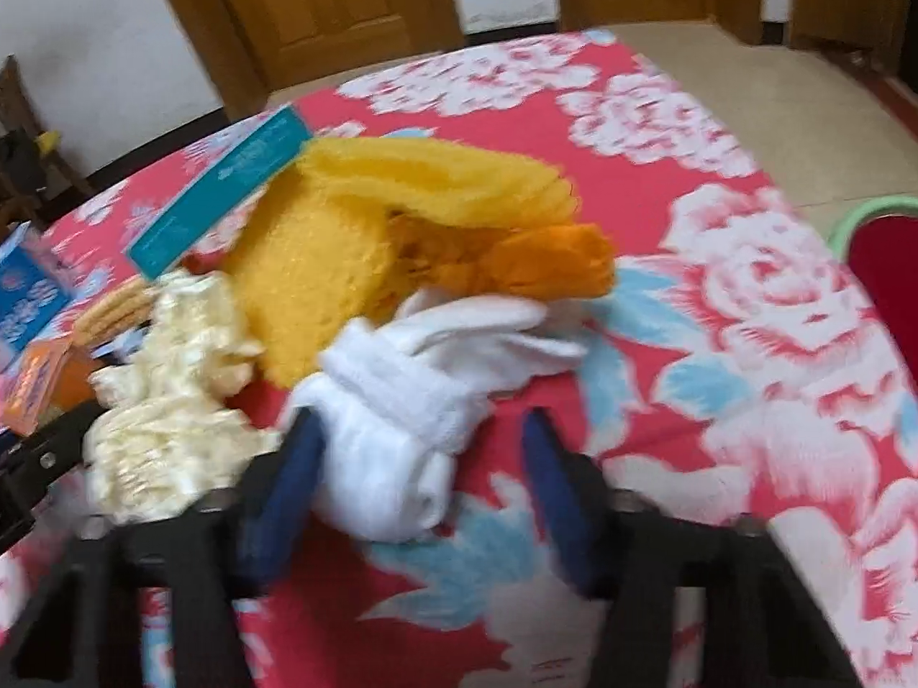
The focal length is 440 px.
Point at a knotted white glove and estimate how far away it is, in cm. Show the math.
Position in the image: (400, 396)
Endpoints: (350, 322), (473, 430)
Size in the image = √((473 − 350)² + (430 − 322)²) = 164 px
True size ≈ 4.2 cm
Distance from the camera = focal length × true size ÷ size in the image = 440 × 4.2 ÷ 164 = 11.3 cm
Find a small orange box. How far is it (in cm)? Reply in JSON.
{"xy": [52, 383], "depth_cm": 12.5}
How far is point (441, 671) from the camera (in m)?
0.090
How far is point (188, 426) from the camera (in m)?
0.106
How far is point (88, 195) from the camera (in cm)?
166.8
